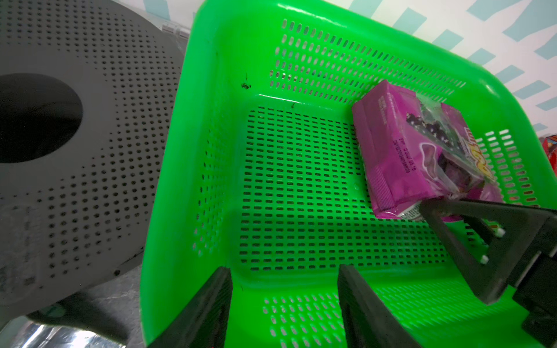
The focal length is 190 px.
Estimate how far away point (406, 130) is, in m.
0.208
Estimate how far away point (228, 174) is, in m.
0.191
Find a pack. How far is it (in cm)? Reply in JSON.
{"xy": [416, 156], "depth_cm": 19.7}
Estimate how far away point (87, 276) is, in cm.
10.2
